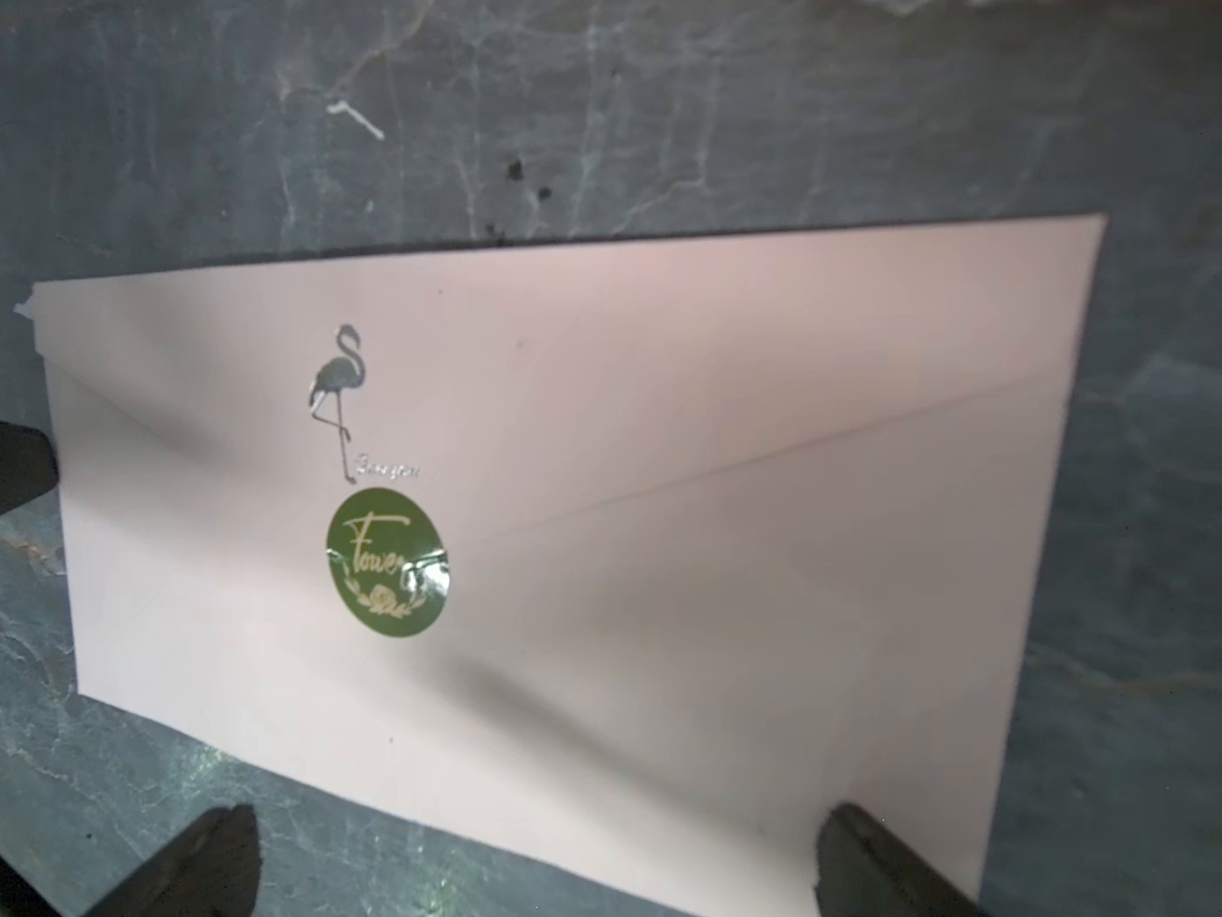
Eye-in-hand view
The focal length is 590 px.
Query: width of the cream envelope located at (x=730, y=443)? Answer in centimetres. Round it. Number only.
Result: 11
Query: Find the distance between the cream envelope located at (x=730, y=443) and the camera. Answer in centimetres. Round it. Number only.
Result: 9
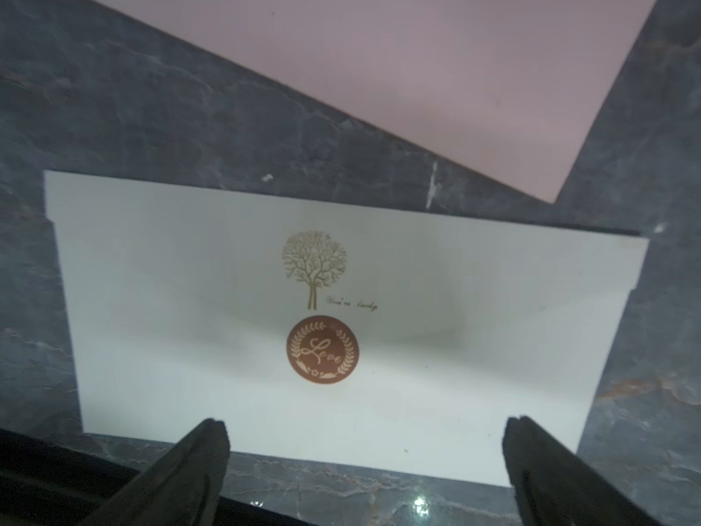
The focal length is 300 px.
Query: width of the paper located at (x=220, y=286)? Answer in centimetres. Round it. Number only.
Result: 11
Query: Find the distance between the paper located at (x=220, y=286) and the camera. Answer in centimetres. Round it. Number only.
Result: 12
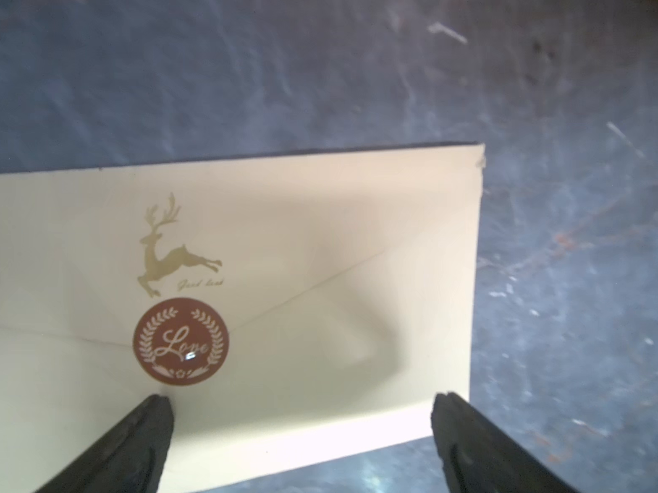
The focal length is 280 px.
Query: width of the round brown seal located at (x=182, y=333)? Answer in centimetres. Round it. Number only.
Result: 3
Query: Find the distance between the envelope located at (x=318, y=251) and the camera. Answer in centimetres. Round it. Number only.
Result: 10
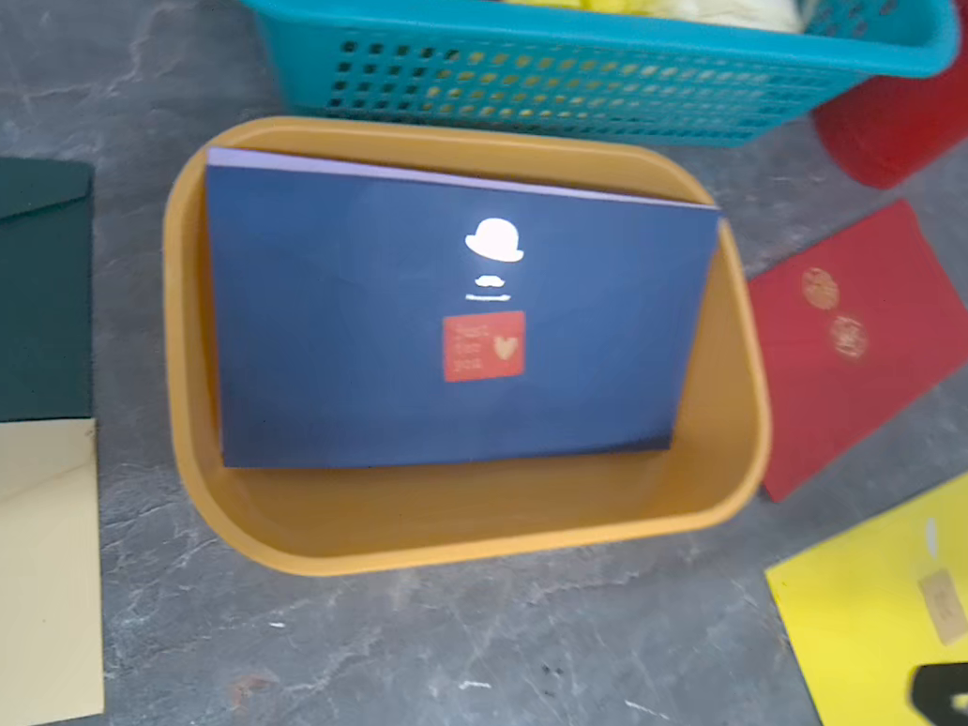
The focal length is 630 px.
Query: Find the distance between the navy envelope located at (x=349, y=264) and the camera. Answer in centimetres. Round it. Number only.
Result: 25
